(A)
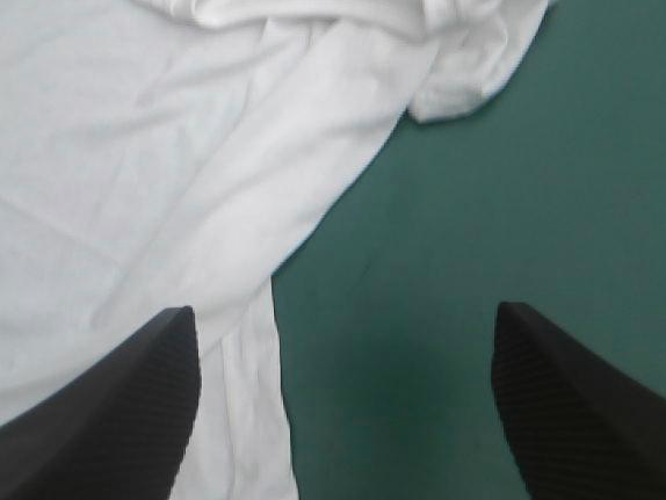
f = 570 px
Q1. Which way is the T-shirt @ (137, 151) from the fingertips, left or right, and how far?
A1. Looks like 5.2 inches to the left.

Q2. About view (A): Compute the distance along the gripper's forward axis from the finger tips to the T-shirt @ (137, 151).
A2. 10.5 inches along the approach axis.

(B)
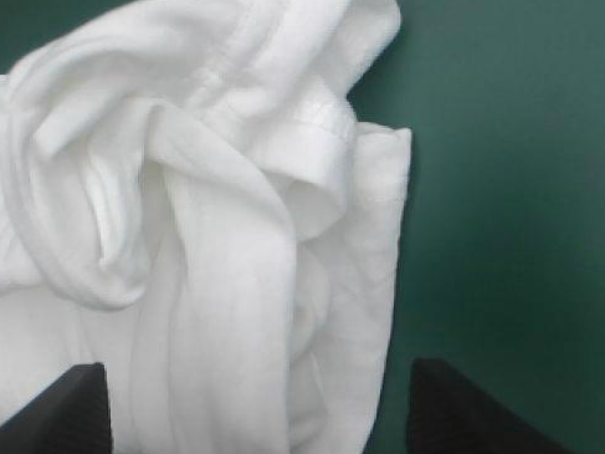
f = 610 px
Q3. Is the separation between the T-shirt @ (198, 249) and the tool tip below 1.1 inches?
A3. no

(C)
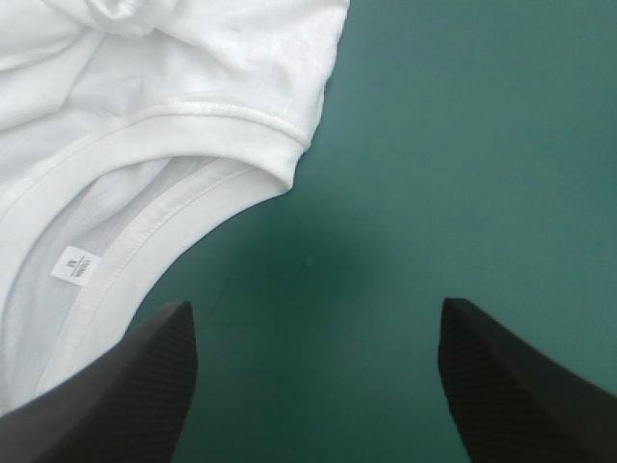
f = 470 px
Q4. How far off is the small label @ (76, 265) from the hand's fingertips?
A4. roughly 5.8 inches

